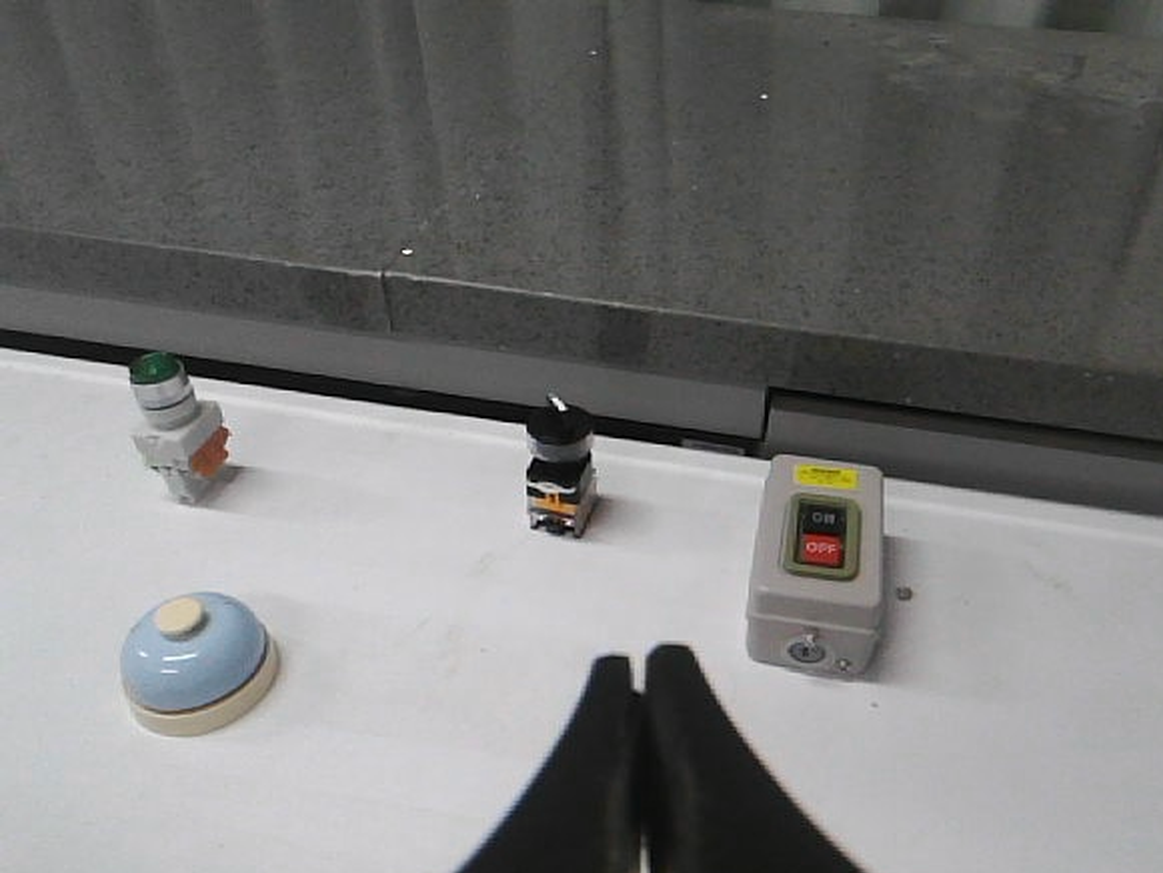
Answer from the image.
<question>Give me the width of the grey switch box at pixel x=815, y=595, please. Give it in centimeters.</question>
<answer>5.7 cm</answer>
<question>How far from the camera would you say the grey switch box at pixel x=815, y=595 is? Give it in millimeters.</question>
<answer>429 mm</answer>
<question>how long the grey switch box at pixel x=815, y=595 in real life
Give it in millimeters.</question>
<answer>107 mm</answer>
